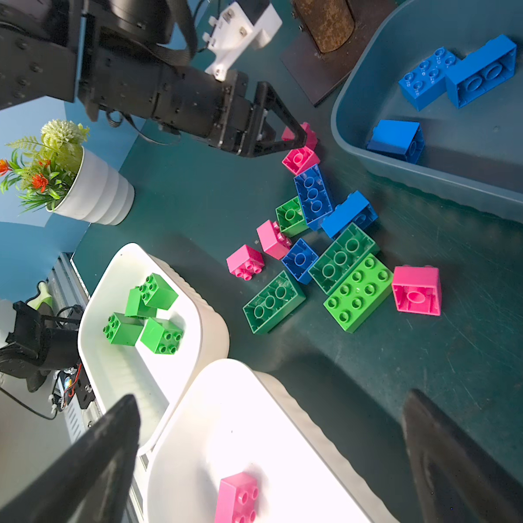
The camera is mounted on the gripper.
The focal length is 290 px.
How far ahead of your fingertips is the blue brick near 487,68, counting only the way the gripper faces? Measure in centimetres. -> About 22.8 centimetres.
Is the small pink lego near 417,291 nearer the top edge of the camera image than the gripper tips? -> Yes.
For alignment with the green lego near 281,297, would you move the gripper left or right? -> Right.
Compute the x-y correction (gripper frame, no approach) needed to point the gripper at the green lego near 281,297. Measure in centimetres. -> Right 2.1 centimetres, down 10.4 centimetres.
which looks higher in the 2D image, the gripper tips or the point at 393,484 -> The gripper tips.
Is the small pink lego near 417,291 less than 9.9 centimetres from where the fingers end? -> No.
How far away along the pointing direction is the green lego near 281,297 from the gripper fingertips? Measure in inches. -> About 7.6 inches.
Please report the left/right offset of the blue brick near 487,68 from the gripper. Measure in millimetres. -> Right 199 millimetres.
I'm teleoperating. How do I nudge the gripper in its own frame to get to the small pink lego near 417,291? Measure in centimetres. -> Right 12.2 centimetres, down 4.9 centimetres, forward 12.5 centimetres.
